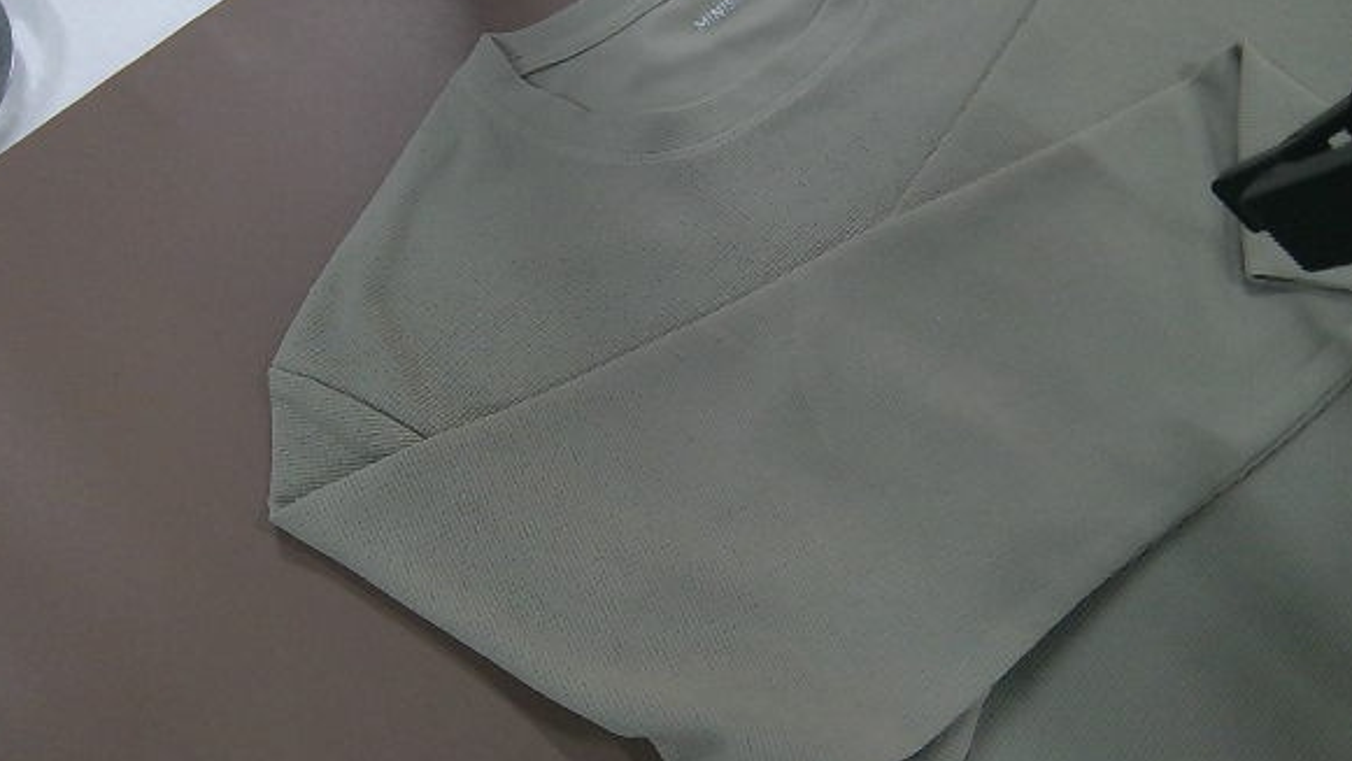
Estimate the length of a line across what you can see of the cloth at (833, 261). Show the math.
True size ≈ 34.2 cm
Opposite edges: (480, 44), (1219, 499)
Size in the image = sqrt((1219 - 480)^2 + (499 - 44)^2) = 868 px
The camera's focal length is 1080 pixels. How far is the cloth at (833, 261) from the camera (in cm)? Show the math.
Distance = focal length * true size / size in the image = 1080 * 34.2 / 868 = 42.6 cm
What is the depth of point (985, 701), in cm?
35.8
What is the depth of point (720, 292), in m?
0.42
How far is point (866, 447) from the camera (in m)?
0.39
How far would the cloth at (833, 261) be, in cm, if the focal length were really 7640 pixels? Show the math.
Distance = focal length * true size / size in the image = 7640 * 34.2 / 868 = 301.0 cm
